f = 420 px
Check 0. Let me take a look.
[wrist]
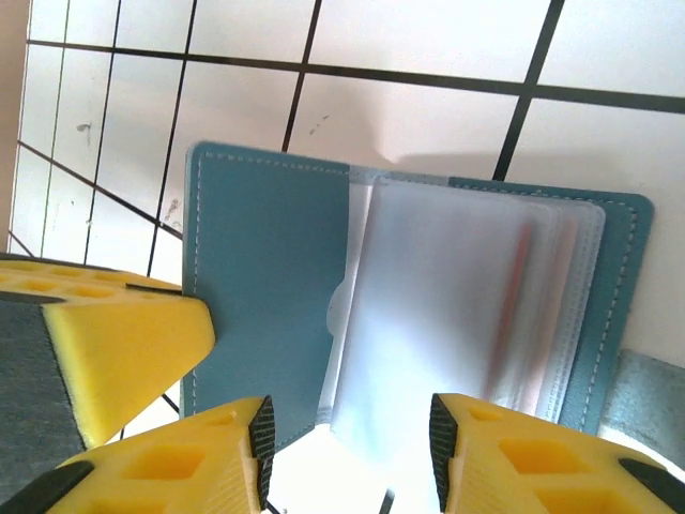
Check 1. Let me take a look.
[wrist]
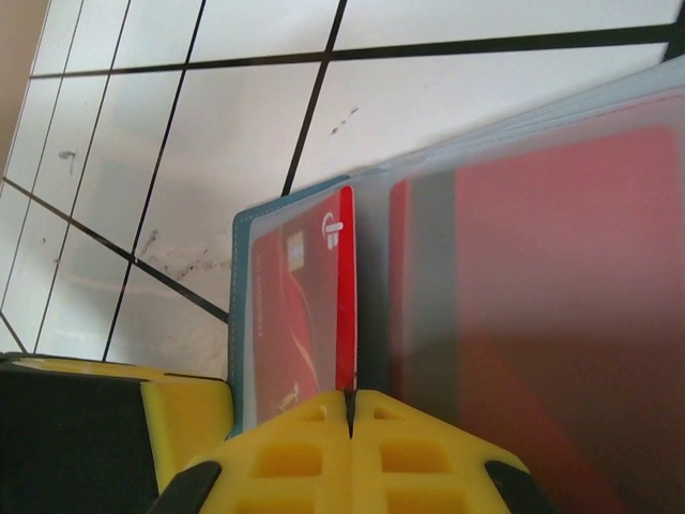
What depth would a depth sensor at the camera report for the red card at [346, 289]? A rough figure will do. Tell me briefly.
Close to 106 mm.
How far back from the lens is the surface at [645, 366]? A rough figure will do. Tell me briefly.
Somewhere near 75 mm.
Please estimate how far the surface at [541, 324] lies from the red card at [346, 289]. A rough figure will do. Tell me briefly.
Straight line: 45 mm.
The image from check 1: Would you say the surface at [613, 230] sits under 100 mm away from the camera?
Yes.
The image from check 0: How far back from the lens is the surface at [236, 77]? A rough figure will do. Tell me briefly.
Close to 215 mm.
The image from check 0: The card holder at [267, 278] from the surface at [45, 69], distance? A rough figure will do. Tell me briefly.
~405 mm
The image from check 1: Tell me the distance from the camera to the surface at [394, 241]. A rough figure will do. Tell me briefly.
About 115 mm from the camera.
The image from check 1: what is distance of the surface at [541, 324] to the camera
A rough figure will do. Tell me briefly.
Roughly 87 mm from the viewpoint.
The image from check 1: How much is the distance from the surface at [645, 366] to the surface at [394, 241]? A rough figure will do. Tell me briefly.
~62 mm
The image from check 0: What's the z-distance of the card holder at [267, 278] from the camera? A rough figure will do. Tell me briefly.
132 mm from the camera.
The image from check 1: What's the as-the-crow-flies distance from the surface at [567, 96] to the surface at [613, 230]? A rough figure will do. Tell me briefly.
Somewhere around 34 mm.
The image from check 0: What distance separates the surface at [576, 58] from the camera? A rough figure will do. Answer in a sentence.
Its depth is about 120 mm.
